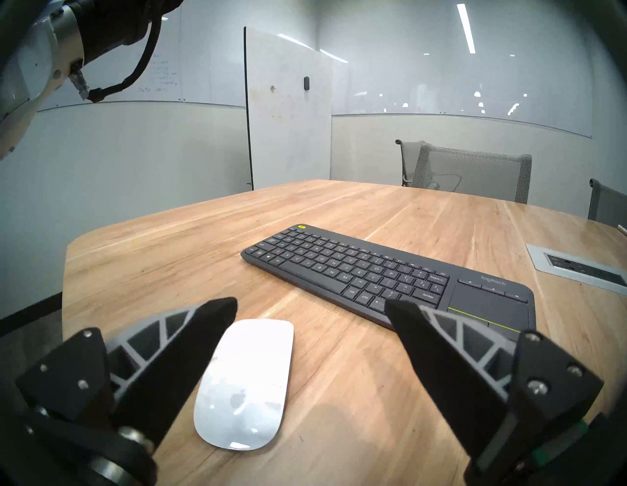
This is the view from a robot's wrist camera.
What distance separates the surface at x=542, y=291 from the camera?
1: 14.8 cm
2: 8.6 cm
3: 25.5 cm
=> 3
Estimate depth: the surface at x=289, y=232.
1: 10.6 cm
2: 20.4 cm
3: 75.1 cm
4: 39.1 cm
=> 4
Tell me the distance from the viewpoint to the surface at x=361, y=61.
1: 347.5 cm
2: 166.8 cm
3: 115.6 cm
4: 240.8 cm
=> 4
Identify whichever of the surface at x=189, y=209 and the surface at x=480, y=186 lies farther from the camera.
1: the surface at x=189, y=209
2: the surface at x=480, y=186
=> 2
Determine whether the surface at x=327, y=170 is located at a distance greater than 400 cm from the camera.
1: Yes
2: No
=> 2
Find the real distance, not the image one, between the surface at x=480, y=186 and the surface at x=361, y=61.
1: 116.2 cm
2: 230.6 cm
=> 2
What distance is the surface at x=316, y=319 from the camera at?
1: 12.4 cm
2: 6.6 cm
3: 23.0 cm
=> 3
